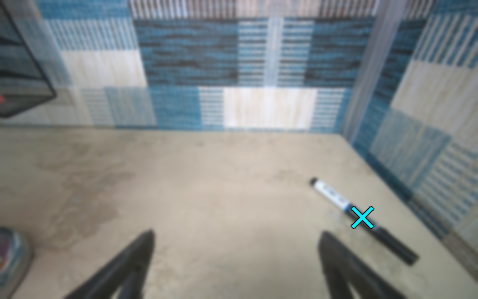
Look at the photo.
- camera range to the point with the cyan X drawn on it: 236mm
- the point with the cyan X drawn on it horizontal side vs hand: Right
